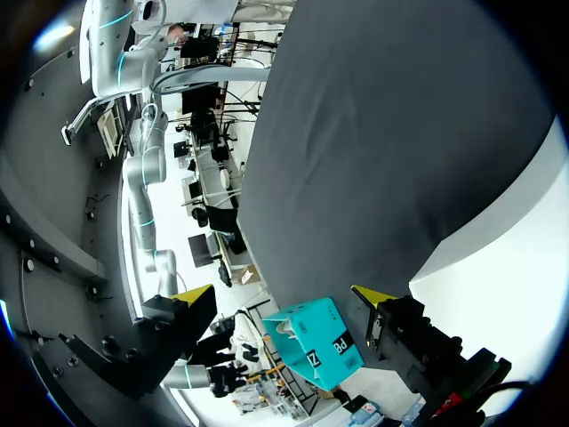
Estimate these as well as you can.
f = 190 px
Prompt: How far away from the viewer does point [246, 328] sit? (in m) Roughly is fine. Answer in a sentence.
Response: The camera sees point [246, 328] at a depth of 0.5 m.

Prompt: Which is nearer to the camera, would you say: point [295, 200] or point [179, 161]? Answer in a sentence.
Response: The nearer to the camera, of point [295, 200] and point [179, 161], is point [295, 200].

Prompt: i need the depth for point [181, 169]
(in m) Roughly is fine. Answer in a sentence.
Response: Looking through the camera, point [181, 169] is about 4.0 m away.

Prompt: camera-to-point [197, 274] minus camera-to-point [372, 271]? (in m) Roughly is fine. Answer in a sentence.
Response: Subtracting the depth of point [372, 271] from that of point [197, 274] gives 2.7 m.

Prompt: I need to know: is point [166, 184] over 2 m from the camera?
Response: yes

